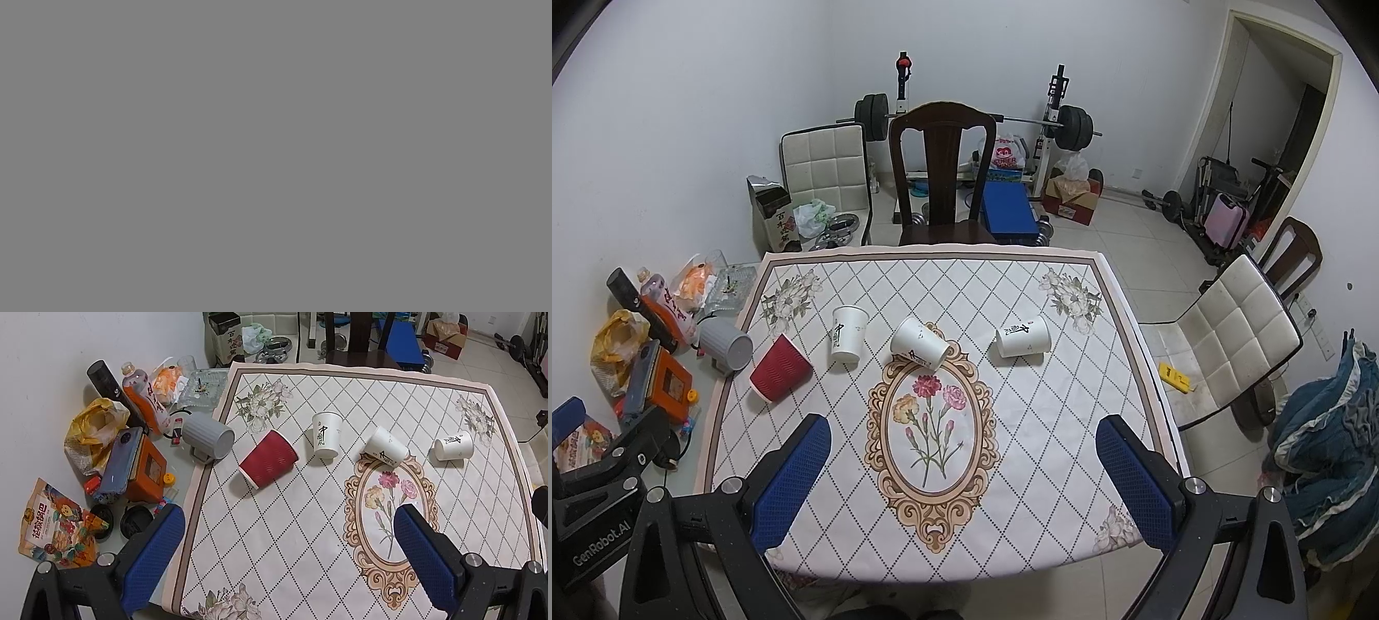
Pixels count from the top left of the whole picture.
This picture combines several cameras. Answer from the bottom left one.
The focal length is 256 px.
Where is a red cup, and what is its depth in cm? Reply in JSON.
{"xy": [268, 458], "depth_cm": 49.5}
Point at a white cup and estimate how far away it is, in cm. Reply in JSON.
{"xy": [325, 434], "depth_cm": 53.2}
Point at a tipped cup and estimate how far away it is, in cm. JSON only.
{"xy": [385, 446], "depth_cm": 50.6}
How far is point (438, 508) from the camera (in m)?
0.47
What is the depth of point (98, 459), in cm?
45.6
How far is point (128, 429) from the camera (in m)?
0.48
